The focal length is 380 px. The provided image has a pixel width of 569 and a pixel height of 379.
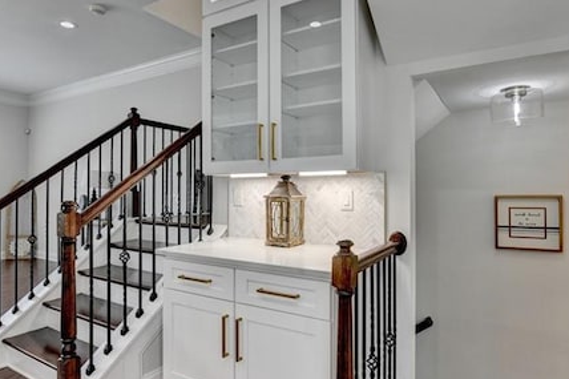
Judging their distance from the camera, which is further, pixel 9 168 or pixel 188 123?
pixel 9 168

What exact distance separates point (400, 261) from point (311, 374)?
0.76 metres

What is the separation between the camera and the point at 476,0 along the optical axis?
1.58 metres

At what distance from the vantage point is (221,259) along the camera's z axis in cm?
197

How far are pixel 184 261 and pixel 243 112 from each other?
936mm

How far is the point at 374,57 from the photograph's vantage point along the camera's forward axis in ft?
6.73

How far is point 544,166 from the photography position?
2.78m

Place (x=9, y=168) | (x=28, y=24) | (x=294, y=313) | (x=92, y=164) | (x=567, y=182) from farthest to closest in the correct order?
(x=9, y=168)
(x=92, y=164)
(x=28, y=24)
(x=567, y=182)
(x=294, y=313)

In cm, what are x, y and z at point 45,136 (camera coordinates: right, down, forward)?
(-376, -84, 631)

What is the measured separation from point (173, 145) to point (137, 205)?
1497 mm

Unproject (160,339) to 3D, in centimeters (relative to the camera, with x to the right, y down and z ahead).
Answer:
(-74, 91, 236)

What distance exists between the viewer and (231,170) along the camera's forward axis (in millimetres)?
2309

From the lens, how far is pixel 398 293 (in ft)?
6.73

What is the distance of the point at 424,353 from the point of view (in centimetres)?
321

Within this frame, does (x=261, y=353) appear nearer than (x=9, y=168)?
Yes

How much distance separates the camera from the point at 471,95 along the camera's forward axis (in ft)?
8.27

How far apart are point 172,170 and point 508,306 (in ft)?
10.9

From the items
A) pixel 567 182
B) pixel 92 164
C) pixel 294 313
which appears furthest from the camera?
pixel 92 164

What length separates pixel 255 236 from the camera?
2692mm

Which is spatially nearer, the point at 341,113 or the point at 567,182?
the point at 341,113

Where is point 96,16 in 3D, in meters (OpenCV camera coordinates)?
(-1.65, -1.53, 3.48)

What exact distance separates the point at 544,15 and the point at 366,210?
125 cm

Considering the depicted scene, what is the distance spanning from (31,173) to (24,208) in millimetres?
614
